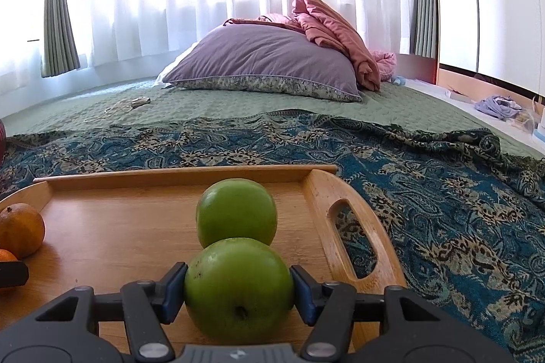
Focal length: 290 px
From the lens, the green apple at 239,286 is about 4.1in away.
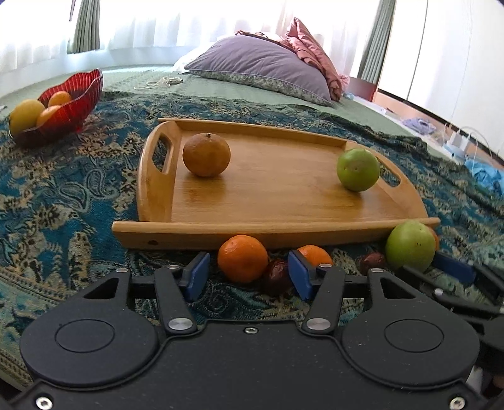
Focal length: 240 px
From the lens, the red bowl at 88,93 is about 11.1in away.
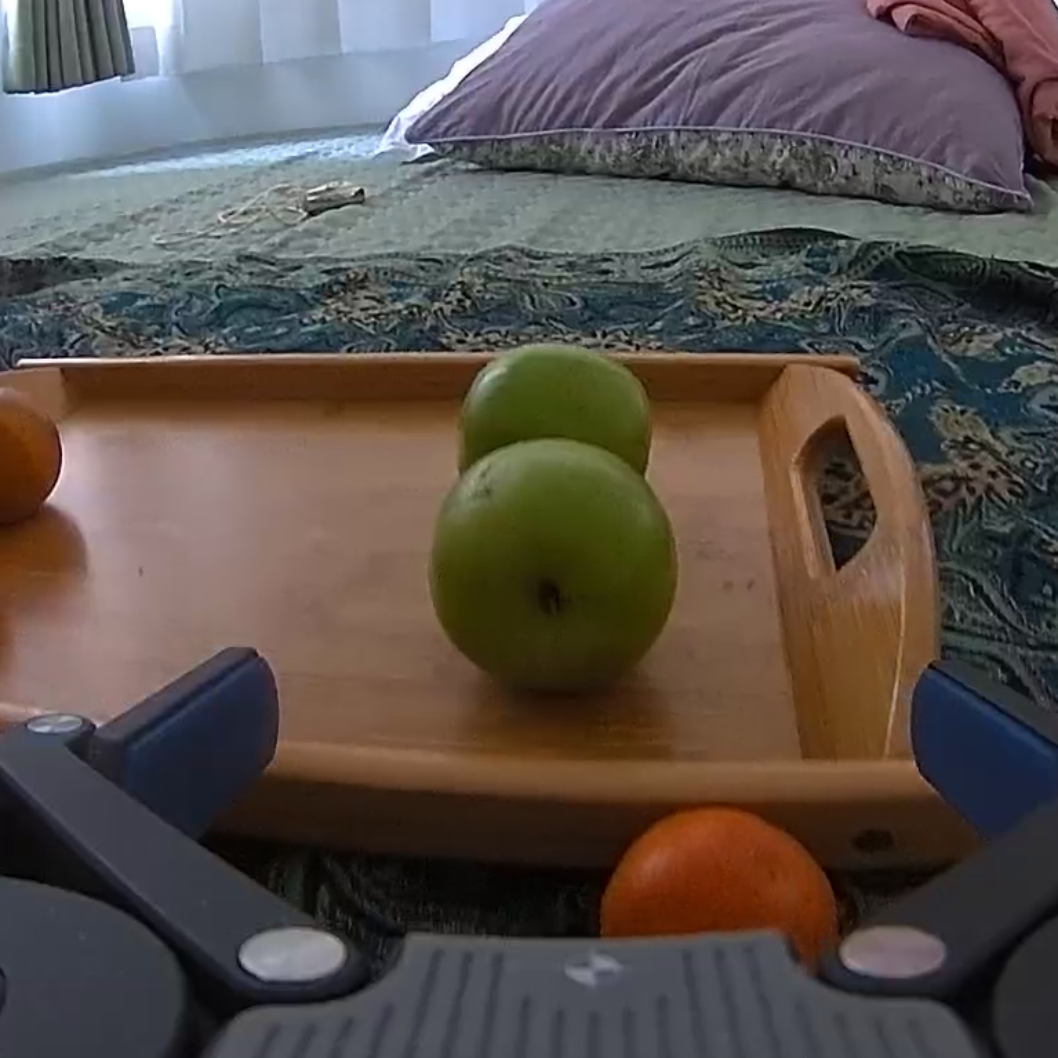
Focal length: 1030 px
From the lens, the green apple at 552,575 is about 8.3in away.
